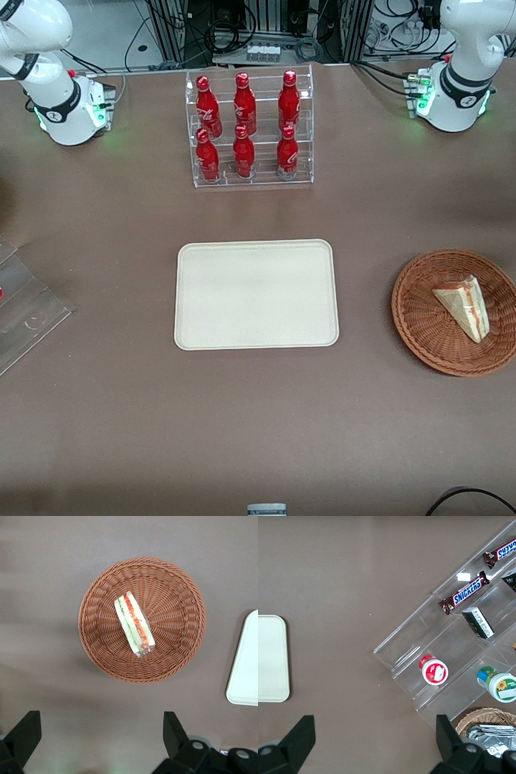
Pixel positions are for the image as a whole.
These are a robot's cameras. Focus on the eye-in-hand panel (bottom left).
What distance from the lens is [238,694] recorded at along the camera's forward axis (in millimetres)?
599

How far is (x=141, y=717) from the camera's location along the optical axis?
0.612 meters

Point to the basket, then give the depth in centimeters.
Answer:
(172, 597), 51.0 centimeters

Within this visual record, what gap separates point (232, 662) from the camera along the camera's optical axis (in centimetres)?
57.6

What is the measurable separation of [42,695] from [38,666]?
0.291 ft

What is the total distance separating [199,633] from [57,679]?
1.277ft

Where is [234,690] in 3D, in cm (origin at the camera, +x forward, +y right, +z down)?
(59.6, 29.7, 12.8)

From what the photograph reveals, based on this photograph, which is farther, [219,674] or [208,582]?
[219,674]

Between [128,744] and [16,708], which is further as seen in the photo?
[128,744]

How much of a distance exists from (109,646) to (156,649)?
0.121 m

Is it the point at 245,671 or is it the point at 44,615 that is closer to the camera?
the point at 44,615

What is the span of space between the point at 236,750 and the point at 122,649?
448 mm

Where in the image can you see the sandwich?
[133, 623]

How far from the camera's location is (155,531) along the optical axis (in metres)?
0.486

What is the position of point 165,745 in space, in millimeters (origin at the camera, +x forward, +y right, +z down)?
(140, 25, 67)

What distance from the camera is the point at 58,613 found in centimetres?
52.5

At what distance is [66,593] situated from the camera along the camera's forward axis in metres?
0.513

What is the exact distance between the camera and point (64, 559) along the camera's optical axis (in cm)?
49.2

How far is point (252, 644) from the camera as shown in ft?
1.844
